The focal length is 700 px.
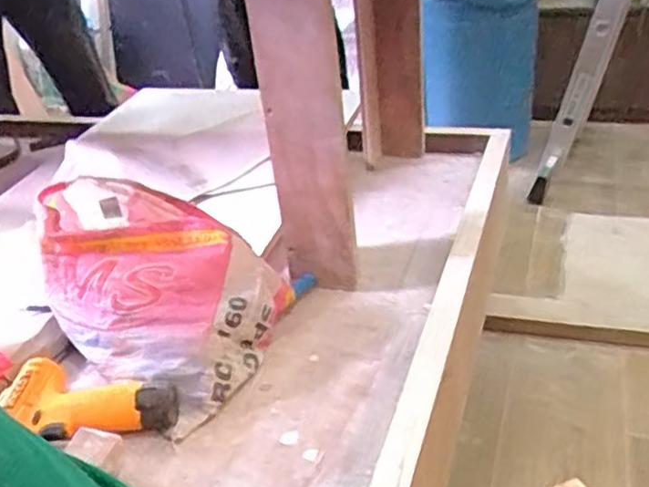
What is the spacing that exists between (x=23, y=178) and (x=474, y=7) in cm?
149.3

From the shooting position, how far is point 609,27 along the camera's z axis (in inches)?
83.44

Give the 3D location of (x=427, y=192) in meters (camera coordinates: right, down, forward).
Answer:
(0.191, -0.093, 1.293)

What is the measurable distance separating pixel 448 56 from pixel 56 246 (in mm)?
1871

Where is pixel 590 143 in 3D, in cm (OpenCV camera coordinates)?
(88.6, -33.3, 234.6)

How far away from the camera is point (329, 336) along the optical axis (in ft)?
3.014

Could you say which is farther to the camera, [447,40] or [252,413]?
[447,40]

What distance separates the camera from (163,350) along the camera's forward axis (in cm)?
80.5

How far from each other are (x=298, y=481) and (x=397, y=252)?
0.462 m

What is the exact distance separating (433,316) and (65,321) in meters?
0.463

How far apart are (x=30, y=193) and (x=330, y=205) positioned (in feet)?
2.731

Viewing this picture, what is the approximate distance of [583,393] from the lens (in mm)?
1314

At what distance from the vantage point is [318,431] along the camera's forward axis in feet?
2.486

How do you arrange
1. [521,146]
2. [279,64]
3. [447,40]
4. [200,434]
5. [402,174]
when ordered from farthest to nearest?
[521,146]
[447,40]
[402,174]
[279,64]
[200,434]

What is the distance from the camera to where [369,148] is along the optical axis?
1441 mm

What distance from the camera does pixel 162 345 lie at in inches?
31.82

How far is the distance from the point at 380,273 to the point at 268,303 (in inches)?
9.08

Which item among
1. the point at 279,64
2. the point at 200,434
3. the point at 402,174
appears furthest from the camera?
the point at 402,174

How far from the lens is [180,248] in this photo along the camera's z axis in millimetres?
884

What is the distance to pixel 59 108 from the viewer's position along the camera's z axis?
2.686 m

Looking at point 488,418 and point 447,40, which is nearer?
point 488,418

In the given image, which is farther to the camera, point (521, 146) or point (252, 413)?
point (521, 146)

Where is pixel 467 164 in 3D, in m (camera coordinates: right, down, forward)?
(0.285, -0.158, 1.404)
